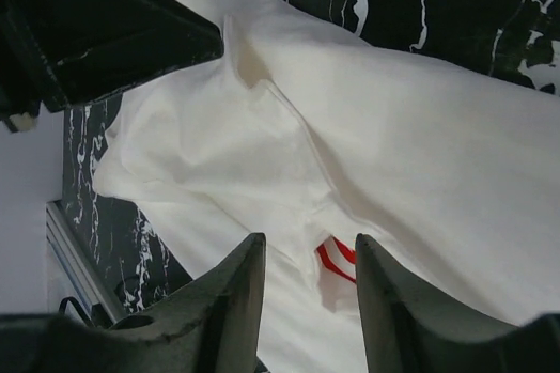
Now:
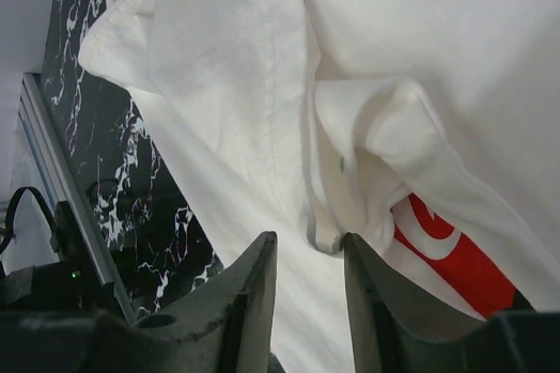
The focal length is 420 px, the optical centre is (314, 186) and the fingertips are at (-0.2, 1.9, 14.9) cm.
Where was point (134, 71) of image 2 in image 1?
[139, 189]
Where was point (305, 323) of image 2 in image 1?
[302, 358]
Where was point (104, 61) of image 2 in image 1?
[113, 184]
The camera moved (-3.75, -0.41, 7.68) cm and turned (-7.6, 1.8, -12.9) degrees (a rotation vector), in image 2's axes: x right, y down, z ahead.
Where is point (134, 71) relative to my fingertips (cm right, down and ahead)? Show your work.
Match in image 1: (139, 189)
Lens distortion: small
Corrected for the turn = (139, 189) rotated by (7.6, -1.8, 12.9) degrees = (131, 91)
Disparity in y = 91 - 71 = 20 px
Pixels from centre = 91 - 186 = -95 px
Depth = (focal length · move down - pixels from centre · move ahead) / disparity = (420 · (-0.41) - (-95) · 7.68) / 20 = (-172.2 - (-729.6)) / 20 = 557.4 / 20 = 27.9 cm
Right of the camera ≈ -12.1 cm
Down from the camera ≈ -7.7 cm
From the fingertips = (right, down, depth) - fingertips = (-12.1, -7.7, 27.9) - (-0.2, 1.9, 14.9) = (-11.9, -9.6, 13.0) cm
Between the fingers? no
